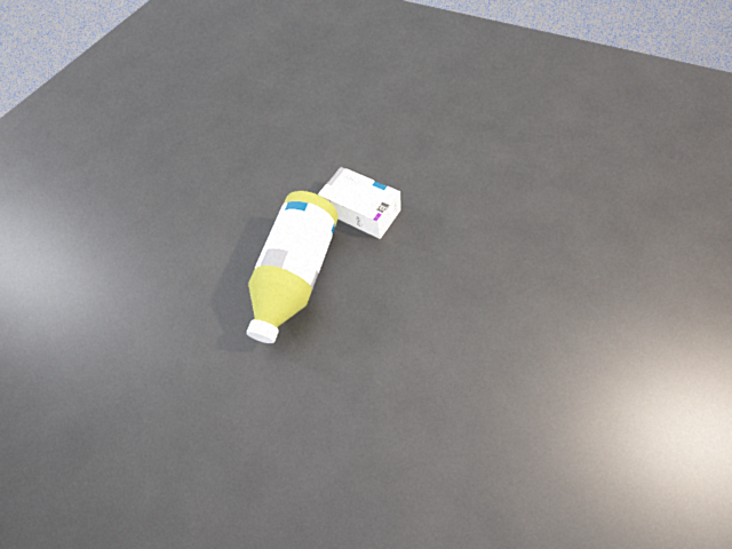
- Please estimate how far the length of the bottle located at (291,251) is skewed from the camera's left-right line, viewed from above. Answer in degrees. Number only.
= 75
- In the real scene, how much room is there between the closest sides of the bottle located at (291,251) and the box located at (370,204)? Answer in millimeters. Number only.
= 11
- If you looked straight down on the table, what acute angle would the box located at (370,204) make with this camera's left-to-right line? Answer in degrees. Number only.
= 32
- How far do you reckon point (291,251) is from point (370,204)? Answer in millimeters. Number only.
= 119
